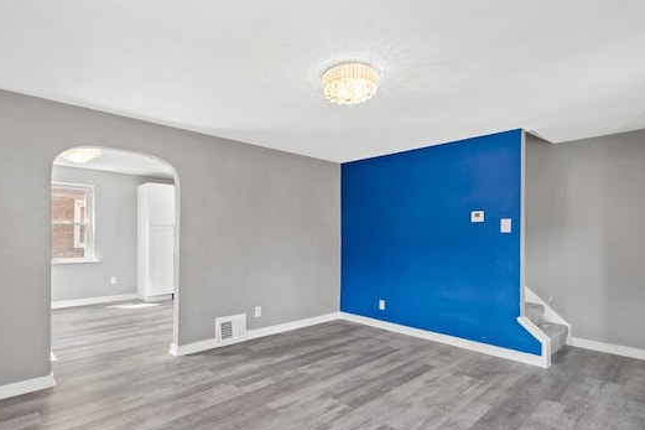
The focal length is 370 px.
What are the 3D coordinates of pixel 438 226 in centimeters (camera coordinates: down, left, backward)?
(14, -146, -478)

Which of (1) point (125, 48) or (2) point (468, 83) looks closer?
(1) point (125, 48)

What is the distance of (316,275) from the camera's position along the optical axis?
5.51 meters

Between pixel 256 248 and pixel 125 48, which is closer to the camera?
pixel 125 48

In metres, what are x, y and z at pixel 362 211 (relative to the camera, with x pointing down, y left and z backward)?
(-0.06, -0.59, -5.65)

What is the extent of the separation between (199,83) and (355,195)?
3.42 m

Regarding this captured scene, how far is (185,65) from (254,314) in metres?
3.16

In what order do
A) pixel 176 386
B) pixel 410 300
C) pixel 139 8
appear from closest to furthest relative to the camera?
1. pixel 139 8
2. pixel 176 386
3. pixel 410 300

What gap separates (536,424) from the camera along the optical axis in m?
2.69

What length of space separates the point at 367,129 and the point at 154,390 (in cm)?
319

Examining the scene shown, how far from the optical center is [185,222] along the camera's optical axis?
13.0 ft

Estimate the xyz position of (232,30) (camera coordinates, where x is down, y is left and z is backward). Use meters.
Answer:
(-1.01, 0.50, -1.99)

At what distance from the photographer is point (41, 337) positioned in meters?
2.93

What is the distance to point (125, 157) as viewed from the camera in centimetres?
551

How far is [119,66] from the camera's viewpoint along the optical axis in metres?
2.40

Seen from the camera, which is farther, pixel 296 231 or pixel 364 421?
pixel 296 231

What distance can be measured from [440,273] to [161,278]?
5017 millimetres

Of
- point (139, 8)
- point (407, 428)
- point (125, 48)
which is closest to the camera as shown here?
point (139, 8)

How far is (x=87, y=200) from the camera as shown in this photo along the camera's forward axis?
256 inches

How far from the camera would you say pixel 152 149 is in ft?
12.1

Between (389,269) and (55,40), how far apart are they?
4.44 metres

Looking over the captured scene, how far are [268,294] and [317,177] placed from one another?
1.89 meters

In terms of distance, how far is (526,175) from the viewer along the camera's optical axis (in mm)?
5046
